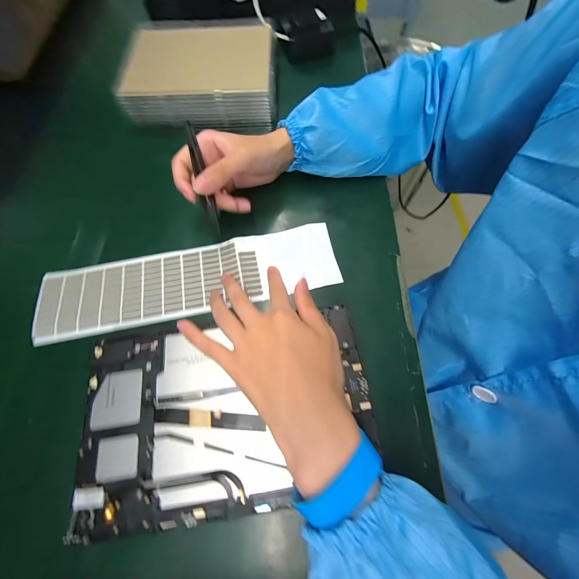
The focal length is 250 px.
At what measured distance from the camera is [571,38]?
0.178m

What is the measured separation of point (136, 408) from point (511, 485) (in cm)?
34.6

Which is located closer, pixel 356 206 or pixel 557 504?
pixel 557 504

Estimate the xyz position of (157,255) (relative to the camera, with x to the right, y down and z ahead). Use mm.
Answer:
(-155, -40, 296)

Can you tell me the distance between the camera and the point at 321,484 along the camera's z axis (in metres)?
0.153

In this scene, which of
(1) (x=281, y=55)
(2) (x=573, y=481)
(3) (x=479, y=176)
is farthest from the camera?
(1) (x=281, y=55)

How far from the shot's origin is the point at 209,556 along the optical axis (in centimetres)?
22.8

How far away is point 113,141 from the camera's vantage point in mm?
406

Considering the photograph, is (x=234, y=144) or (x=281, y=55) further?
(x=281, y=55)

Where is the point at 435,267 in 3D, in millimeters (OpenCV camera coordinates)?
(668, -102, 1152)

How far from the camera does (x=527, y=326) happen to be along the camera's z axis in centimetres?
20.9

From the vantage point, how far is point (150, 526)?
0.611ft

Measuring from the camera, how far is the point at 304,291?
0.233 meters

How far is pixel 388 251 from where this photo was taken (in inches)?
11.72

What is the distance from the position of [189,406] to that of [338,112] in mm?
339

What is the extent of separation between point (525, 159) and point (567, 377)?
0.168 metres

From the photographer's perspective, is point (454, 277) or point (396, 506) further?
point (454, 277)

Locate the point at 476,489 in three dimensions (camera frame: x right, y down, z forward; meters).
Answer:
(0.193, 0.207, 0.261)

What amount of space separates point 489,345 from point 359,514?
190 millimetres

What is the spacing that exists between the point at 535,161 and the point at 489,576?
0.888 ft

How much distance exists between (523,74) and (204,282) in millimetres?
353

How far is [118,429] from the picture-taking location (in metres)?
0.213

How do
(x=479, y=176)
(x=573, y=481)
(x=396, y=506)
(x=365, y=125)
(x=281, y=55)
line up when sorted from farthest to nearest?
(x=281, y=55) > (x=479, y=176) > (x=365, y=125) > (x=573, y=481) > (x=396, y=506)
